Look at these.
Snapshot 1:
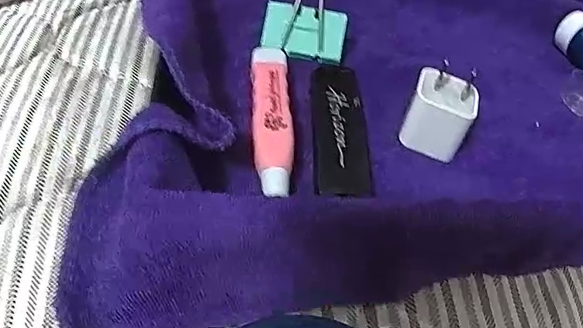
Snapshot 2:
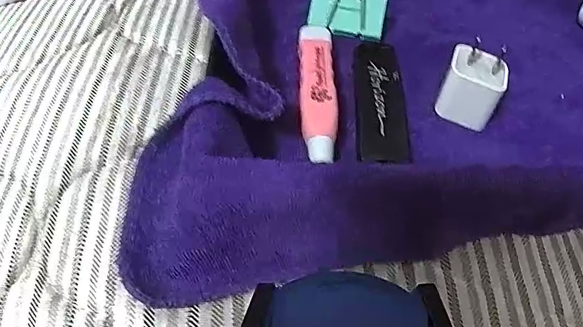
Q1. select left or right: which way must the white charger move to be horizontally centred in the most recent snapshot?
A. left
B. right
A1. A

